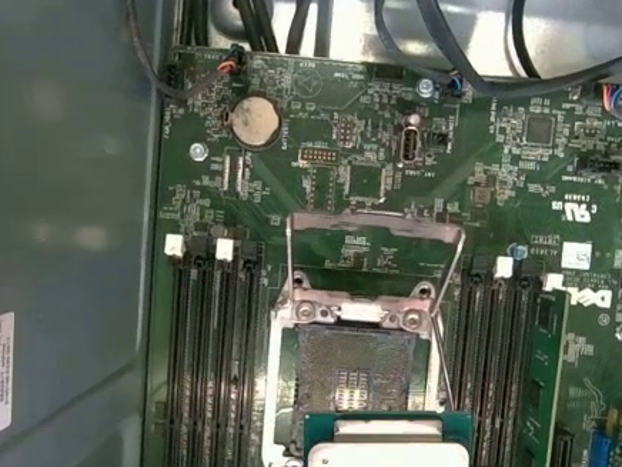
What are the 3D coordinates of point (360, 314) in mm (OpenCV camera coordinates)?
(21, 35, 242)

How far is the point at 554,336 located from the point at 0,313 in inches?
7.58

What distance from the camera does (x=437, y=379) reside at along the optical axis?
24.7 centimetres

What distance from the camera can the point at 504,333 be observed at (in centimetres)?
24.4

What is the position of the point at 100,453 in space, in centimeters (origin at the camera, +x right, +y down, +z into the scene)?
(-8.1, 8.4, 21.7)

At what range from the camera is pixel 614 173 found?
0.244 m

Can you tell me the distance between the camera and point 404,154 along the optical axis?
0.240 metres

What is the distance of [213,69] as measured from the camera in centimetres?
25.3

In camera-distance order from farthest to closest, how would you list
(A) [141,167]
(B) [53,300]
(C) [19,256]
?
1. (A) [141,167]
2. (B) [53,300]
3. (C) [19,256]

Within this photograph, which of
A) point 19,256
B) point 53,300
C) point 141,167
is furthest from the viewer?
point 141,167

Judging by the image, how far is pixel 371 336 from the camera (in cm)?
24.4

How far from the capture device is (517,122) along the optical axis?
9.73 inches

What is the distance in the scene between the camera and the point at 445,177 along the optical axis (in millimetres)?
249

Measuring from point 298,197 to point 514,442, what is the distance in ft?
0.483

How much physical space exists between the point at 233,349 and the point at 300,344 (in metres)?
0.030

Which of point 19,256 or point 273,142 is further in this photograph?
point 273,142

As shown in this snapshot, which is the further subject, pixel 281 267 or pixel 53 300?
pixel 281 267

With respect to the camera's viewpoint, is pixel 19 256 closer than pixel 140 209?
Yes

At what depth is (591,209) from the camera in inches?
9.67

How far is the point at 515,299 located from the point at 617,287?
49mm

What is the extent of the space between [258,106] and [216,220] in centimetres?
5.2

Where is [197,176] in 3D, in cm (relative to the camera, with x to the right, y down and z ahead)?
(-4.9, -2.5, 25.3)

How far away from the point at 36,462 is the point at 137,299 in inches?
3.39
